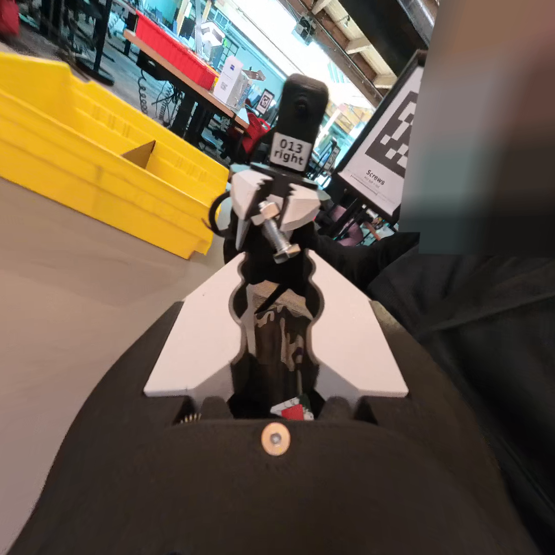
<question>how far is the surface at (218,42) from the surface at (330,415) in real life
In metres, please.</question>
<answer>They're about 4.069 m apart.</answer>
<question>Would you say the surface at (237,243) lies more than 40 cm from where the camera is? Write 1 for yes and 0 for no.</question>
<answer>0</answer>
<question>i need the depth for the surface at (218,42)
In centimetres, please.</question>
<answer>Estimated at 282.8 cm.</answer>
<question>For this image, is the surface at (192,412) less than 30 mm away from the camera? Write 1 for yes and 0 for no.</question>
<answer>0</answer>
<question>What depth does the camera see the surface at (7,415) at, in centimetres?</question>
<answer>The camera is 15.5 cm from the surface at (7,415).</answer>
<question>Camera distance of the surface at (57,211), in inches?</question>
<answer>The camera is 11.4 in from the surface at (57,211).</answer>
